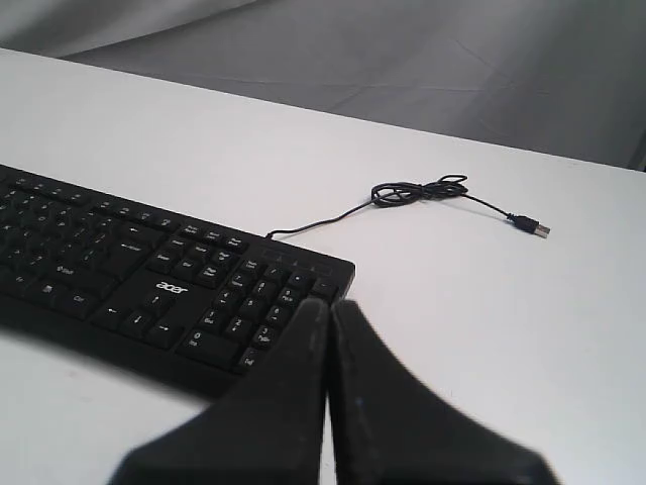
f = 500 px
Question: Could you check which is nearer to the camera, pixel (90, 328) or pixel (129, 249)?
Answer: pixel (90, 328)

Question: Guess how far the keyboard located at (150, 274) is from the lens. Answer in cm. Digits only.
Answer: 35.2

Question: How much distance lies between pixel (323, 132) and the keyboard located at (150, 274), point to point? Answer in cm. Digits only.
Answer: 35.0

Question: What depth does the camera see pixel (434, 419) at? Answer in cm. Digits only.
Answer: 6.6

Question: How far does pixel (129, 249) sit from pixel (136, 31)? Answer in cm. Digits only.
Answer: 90.6

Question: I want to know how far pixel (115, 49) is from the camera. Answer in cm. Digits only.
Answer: 114.7

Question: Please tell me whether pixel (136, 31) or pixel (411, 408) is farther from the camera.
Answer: pixel (136, 31)

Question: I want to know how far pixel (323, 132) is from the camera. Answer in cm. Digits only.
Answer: 64.3

